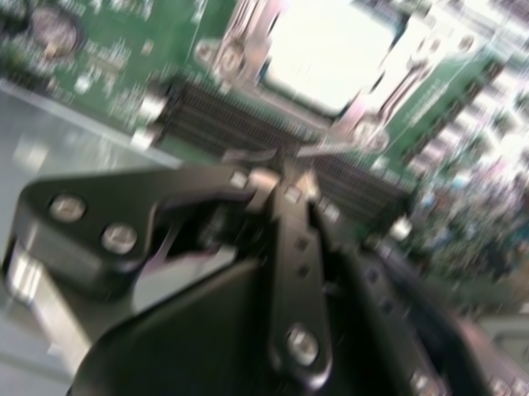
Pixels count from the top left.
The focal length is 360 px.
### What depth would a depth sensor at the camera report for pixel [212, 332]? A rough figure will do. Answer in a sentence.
The distance from the camera to pixel [212, 332] comes out to 7 cm.

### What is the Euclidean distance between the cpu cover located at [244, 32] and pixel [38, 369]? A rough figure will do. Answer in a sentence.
In the real scene, the cpu cover located at [244, 32] and pixel [38, 369] are separated by 14 cm, point to point.

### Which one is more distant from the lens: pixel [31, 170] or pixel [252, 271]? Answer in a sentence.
Seen from the camera, of pixel [31, 170] and pixel [252, 271] the further one is pixel [31, 170].

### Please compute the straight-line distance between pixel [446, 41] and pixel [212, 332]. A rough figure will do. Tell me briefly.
The distance of pixel [446, 41] from pixel [212, 332] is about 14 cm.

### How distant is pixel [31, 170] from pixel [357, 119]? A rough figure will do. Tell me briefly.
Between pixel [357, 119] and pixel [31, 170], the distance is 15 cm.

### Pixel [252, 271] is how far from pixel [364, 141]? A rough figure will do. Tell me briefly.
As the crow flies, pixel [364, 141] to pixel [252, 271] is 11 cm.

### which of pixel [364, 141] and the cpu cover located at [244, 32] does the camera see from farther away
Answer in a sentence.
When pixel [364, 141] and the cpu cover located at [244, 32] are compared by camera distance, the farther is pixel [364, 141].

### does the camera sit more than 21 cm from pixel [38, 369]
no

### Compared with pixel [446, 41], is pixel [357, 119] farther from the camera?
yes

